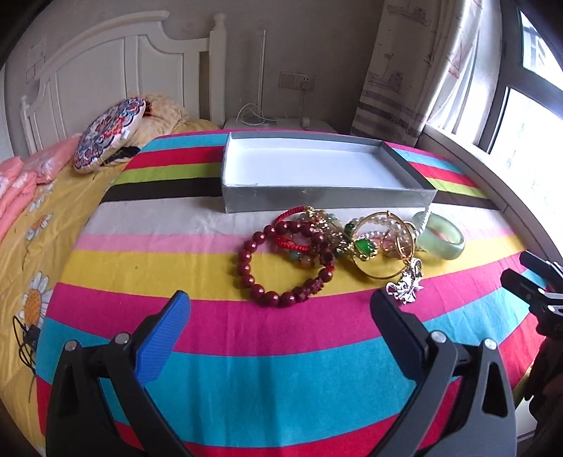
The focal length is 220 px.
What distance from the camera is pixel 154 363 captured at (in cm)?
6.5

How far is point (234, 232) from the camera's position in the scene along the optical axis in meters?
0.206

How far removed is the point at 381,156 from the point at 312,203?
0.243 meters

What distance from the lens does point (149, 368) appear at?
59 millimetres

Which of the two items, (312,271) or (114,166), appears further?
(114,166)

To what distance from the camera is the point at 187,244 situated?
0.625ft

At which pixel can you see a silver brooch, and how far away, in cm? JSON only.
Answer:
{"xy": [406, 285], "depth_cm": 16.2}

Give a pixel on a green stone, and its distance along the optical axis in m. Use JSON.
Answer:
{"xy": [364, 246], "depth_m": 0.195}

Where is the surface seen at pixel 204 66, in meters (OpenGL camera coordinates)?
(-0.351, 0.759, -0.736)

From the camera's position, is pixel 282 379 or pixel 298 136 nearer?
pixel 282 379

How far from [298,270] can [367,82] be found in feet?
2.991

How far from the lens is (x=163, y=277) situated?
0.531ft

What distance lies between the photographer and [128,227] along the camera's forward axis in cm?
19.8

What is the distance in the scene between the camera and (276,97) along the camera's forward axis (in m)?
0.924

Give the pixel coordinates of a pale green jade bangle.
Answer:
[442, 246]

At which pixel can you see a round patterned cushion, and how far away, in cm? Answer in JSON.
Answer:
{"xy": [109, 141], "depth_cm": 50.3}

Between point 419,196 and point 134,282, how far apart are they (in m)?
0.346

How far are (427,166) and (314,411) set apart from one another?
513 mm

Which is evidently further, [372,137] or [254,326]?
[372,137]

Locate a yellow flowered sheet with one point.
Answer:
[35,225]

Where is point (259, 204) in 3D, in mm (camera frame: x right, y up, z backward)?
(-22, 28, -224)

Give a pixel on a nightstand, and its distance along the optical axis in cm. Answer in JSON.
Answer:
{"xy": [278, 123], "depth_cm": 91.2}

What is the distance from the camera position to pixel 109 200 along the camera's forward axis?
0.228 metres
